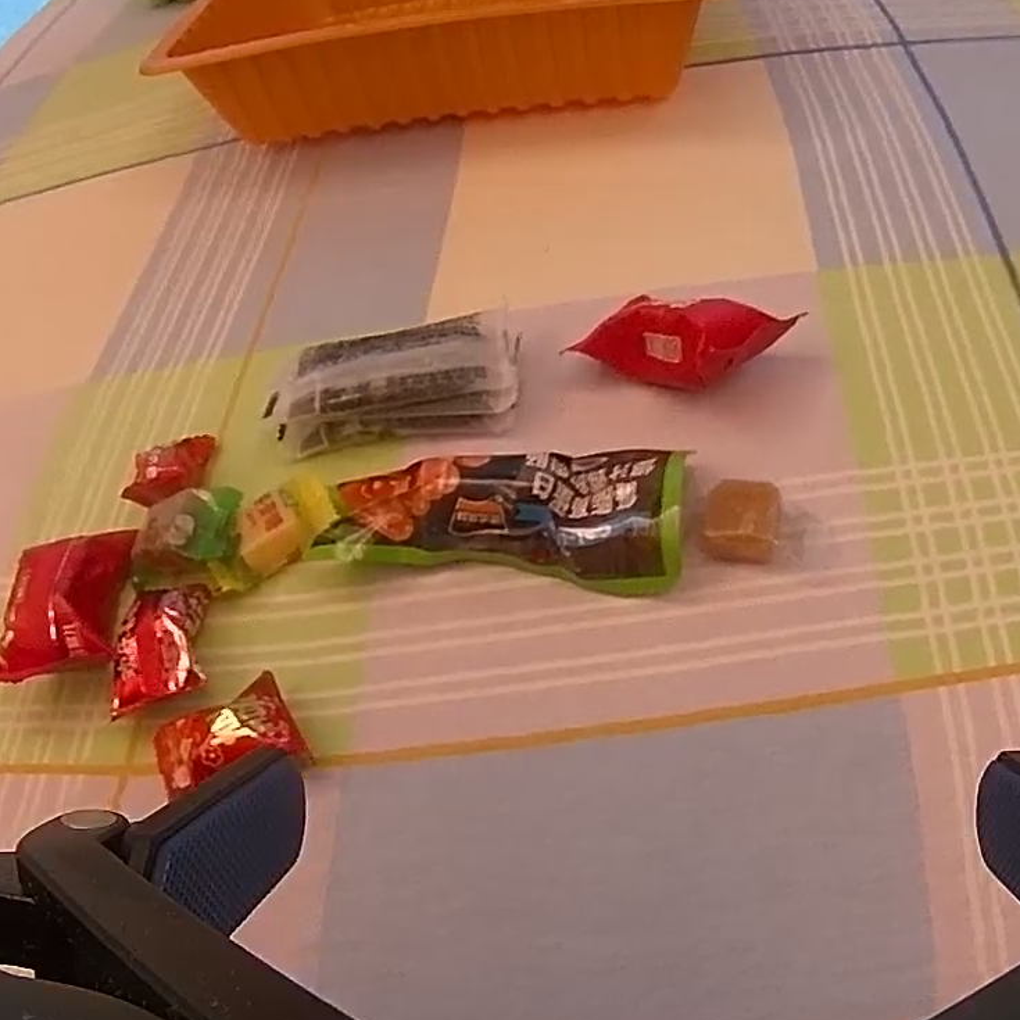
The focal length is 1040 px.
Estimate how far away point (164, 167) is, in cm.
48.1
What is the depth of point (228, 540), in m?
0.304
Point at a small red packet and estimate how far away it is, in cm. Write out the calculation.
Location: (654, 343)
Edge pixels: (579, 341), (772, 345)
Apparent span = √((772 − 579)² + (345 − 341)²) = 193 px
Physical span ≈ 6.2 cm
Distance from the camera = focal length × physical span / apparent span = 1040 × 6.2 / 193 = 33.4 cm
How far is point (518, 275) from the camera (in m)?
0.387
